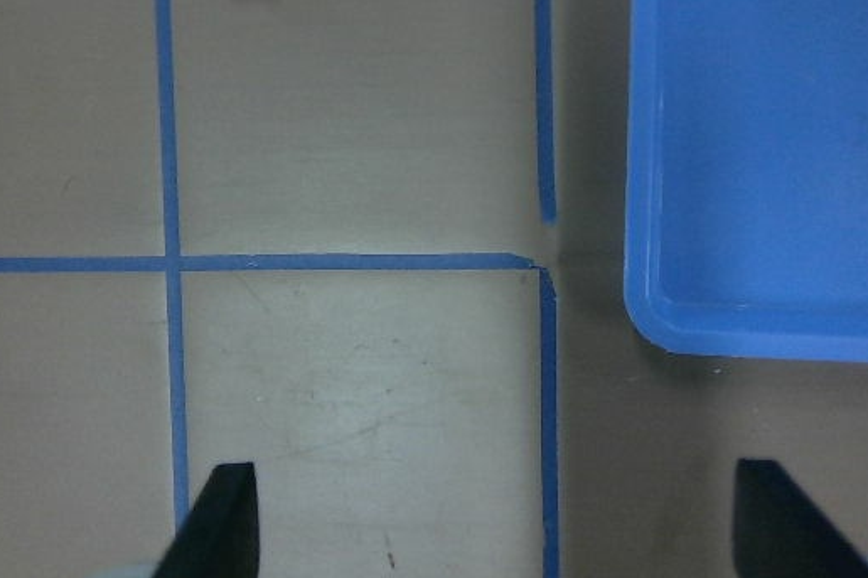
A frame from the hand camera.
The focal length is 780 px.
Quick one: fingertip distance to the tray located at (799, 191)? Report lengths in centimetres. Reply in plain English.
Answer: Something like 37.0 cm.
